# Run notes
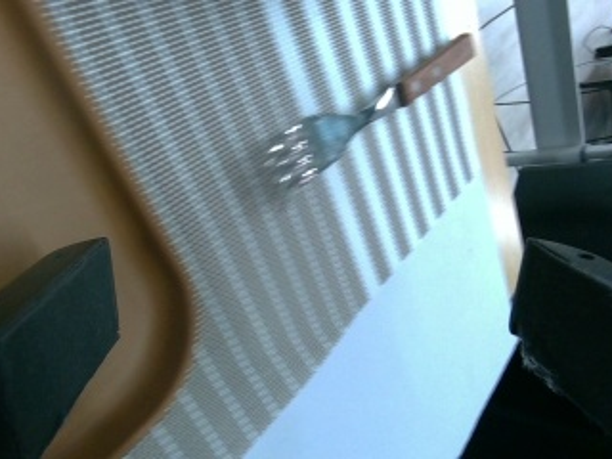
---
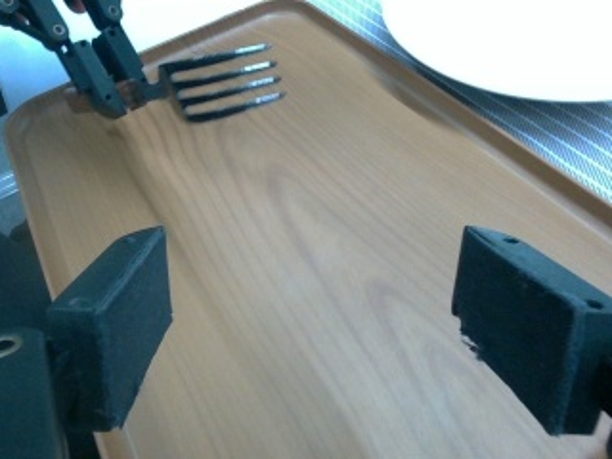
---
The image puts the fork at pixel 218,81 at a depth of 12.4 inches.
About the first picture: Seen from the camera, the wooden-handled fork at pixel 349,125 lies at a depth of 7.4 inches.
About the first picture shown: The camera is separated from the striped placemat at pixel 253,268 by 6.2 inches.
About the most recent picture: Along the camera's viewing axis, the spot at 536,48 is 12.2 inches out.
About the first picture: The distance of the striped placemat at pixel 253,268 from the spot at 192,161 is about 1.9 inches.
